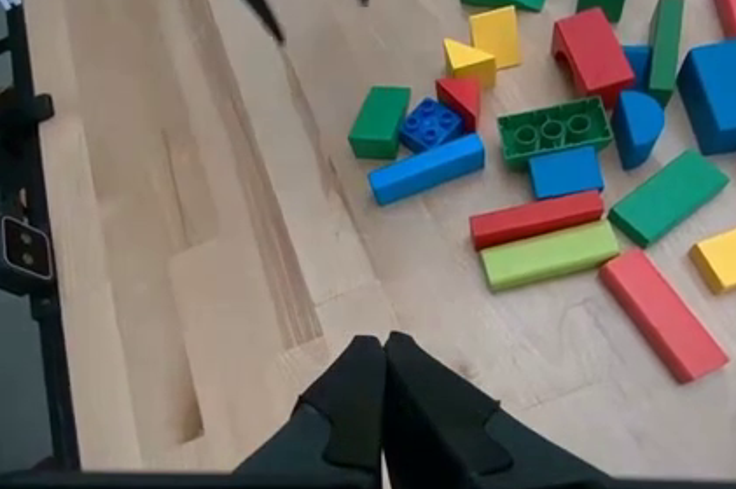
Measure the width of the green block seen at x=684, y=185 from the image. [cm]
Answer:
roughly 3.1 cm
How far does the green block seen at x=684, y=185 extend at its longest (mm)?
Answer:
roughly 64 mm
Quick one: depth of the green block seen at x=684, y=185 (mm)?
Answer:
roughly 327 mm
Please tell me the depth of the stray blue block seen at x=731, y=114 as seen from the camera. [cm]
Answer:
roughly 31.9 cm
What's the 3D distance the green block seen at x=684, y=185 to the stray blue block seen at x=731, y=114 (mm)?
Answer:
roughly 47 mm
